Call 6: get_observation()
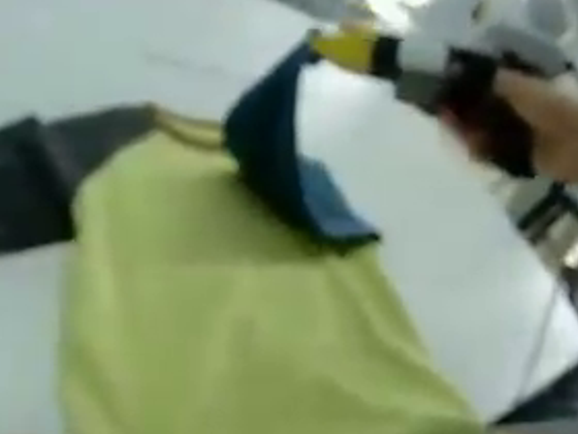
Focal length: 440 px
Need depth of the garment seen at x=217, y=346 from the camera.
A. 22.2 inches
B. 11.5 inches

B. 11.5 inches

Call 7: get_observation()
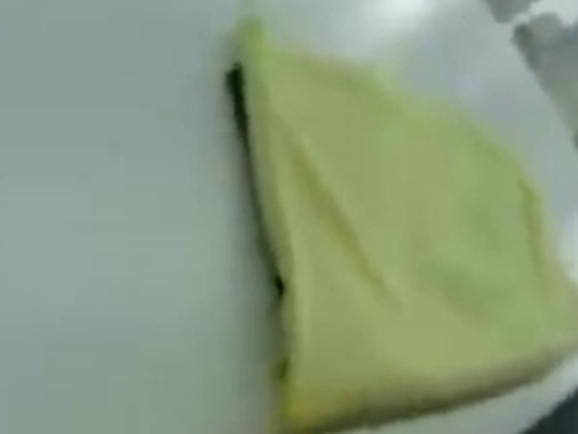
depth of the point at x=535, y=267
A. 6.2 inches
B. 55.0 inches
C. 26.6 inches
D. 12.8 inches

D. 12.8 inches

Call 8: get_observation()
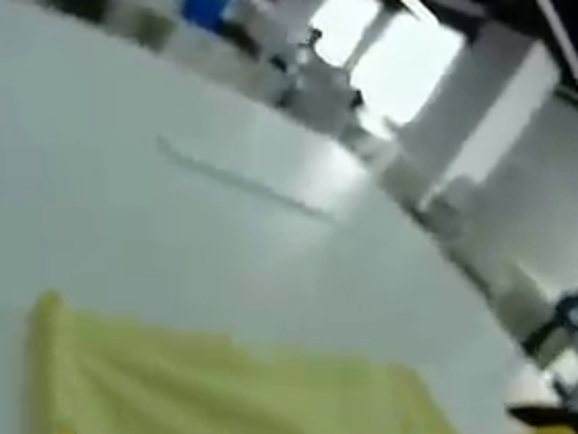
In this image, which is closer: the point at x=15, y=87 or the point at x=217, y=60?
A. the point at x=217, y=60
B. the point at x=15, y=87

B. the point at x=15, y=87

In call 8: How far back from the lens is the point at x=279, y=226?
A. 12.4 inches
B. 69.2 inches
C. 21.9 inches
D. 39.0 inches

C. 21.9 inches

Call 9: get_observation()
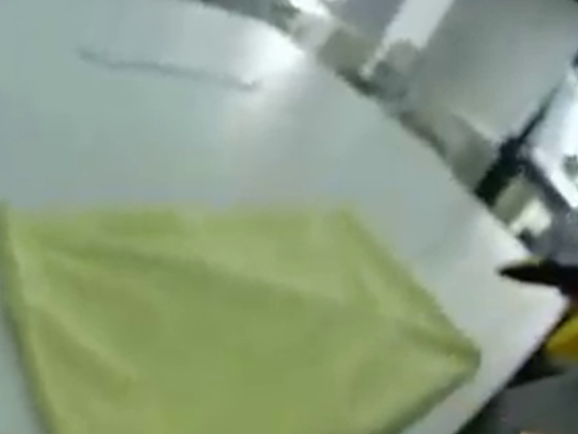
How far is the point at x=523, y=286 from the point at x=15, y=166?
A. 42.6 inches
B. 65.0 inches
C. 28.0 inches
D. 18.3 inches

C. 28.0 inches

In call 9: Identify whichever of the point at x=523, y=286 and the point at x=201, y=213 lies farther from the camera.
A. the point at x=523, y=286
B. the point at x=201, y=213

A. the point at x=523, y=286

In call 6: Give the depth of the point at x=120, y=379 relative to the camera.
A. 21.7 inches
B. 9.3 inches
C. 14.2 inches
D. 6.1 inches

B. 9.3 inches

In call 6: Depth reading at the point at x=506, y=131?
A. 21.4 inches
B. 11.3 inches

B. 11.3 inches

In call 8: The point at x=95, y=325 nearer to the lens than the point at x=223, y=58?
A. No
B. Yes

B. Yes

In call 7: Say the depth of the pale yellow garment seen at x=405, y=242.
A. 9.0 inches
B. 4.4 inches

A. 9.0 inches

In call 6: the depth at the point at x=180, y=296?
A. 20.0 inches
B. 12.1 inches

B. 12.1 inches

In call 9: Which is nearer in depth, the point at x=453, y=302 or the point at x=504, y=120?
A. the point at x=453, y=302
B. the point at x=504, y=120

A. the point at x=453, y=302

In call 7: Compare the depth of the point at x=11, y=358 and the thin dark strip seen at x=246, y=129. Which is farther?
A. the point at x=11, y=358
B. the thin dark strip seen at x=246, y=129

B. the thin dark strip seen at x=246, y=129

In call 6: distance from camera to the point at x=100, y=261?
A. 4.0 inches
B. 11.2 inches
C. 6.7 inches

B. 11.2 inches

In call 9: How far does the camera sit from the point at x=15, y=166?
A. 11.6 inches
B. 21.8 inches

A. 11.6 inches

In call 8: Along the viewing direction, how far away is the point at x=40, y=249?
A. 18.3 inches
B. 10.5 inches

B. 10.5 inches

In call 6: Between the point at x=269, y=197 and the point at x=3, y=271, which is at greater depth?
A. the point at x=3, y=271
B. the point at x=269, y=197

B. the point at x=269, y=197

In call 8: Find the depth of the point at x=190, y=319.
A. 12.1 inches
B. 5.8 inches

A. 12.1 inches

